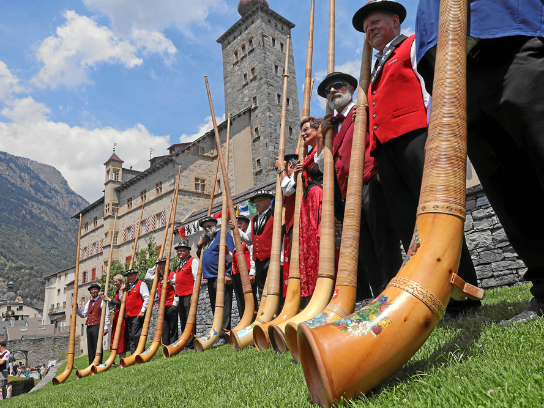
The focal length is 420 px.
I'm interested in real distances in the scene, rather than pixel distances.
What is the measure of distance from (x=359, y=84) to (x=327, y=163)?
582 mm

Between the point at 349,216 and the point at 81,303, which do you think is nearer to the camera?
the point at 349,216

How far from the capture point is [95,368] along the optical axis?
23.3ft

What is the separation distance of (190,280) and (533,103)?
7610mm

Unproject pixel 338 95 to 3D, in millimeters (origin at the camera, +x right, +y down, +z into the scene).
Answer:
(601, -985, 3778)

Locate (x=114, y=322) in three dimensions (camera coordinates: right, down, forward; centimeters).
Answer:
(-400, 299, 1060)

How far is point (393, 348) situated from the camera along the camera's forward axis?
1219 mm

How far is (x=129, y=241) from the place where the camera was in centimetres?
3591

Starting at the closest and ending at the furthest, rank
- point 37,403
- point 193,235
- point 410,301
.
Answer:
point 410,301 < point 37,403 < point 193,235

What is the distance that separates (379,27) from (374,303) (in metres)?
2.33

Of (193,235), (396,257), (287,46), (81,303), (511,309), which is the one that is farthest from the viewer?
(81,303)

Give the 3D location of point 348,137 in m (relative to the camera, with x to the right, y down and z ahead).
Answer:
(0.67, -0.58, 3.62)

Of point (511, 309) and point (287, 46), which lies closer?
point (511, 309)

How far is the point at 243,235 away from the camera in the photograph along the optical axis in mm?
7128

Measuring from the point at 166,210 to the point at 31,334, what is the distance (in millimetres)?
39511

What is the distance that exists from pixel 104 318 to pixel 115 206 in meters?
32.7

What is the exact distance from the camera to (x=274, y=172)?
29219 millimetres

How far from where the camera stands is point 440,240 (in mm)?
1302

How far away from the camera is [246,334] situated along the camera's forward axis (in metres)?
3.96

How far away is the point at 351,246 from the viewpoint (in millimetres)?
2058

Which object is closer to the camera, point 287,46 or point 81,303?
point 287,46

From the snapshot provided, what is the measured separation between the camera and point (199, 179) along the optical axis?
33.6 meters

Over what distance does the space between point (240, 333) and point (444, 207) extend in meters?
3.06
